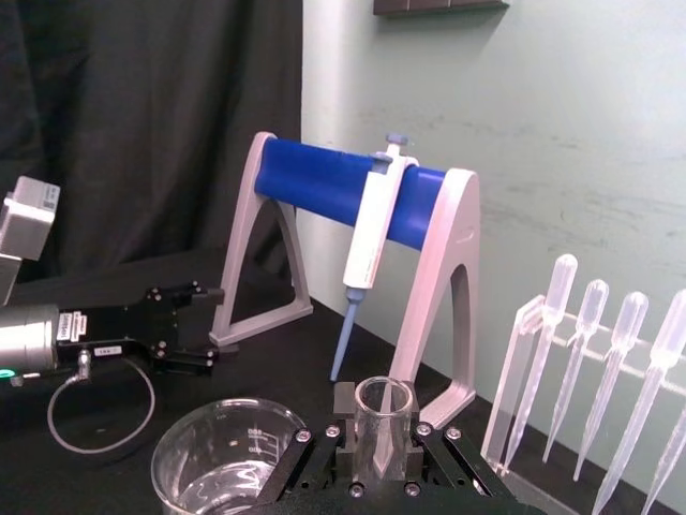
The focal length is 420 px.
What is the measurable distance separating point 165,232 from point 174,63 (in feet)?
1.026

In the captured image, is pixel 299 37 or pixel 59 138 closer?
pixel 59 138

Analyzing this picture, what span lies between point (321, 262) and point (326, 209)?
2.384 ft

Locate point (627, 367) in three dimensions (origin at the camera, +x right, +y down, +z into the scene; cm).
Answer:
(18.8, 7.2, 27.5)

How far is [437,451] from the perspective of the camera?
4.96 inches

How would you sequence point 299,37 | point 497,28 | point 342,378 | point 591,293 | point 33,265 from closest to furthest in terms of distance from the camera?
point 591,293
point 342,378
point 497,28
point 33,265
point 299,37

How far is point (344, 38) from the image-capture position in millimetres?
916

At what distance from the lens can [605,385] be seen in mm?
293

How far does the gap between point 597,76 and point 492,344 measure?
0.495 meters

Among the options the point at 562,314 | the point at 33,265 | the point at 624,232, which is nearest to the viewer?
the point at 562,314

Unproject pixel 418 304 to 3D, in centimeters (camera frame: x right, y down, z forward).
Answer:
(6.4, 3.9, 35.6)

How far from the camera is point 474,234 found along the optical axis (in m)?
0.370

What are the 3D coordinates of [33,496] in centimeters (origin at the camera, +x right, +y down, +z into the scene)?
(-25.9, 20.0, 35.2)

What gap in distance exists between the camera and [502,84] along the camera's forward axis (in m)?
0.697

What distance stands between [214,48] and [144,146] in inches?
8.63

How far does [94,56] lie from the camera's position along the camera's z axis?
2.261ft

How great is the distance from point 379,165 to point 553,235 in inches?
18.36

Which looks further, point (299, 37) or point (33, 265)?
point (299, 37)

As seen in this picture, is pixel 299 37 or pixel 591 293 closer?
pixel 591 293

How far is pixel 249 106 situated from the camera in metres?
0.862

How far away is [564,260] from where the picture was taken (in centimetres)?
29.2

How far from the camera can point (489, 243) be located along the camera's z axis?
78.3 cm

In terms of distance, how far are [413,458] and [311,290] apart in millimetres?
1095
